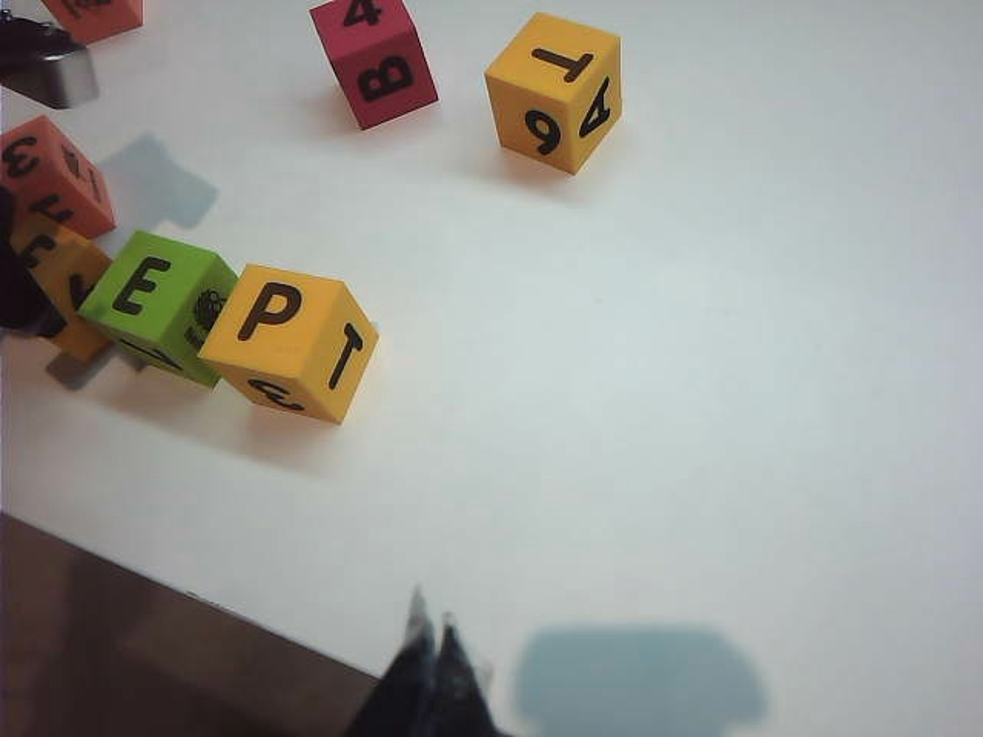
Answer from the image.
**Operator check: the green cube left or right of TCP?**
From what I can see, left.

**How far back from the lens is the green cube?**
Maybe 0.325 m.

